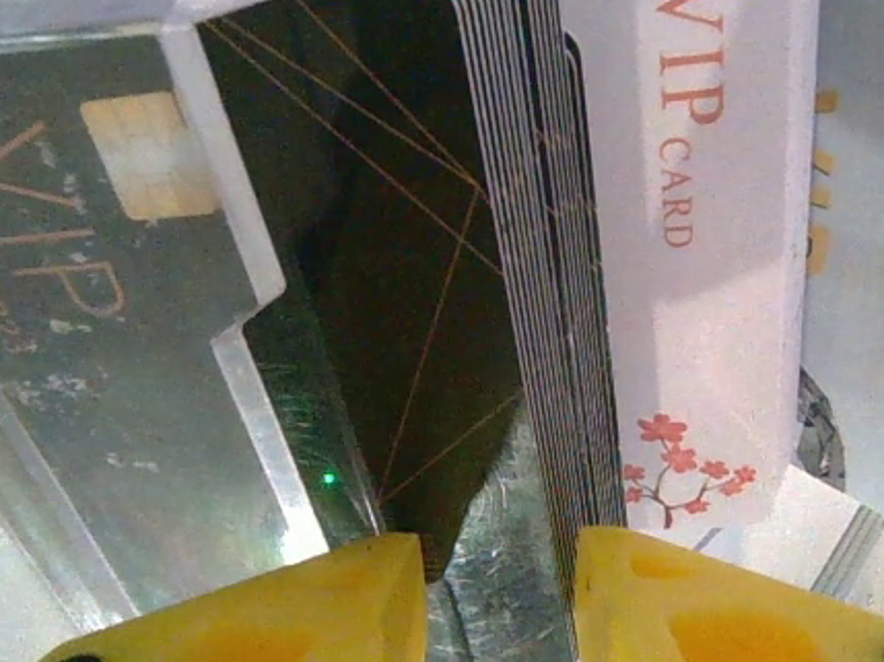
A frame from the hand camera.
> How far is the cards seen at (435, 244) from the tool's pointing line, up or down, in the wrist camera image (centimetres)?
Shift 4.4 cm up to line up.
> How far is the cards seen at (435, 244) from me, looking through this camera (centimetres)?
It's 6.9 cm away.
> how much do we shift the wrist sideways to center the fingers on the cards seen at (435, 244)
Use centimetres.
About 0.5 cm left, I think.
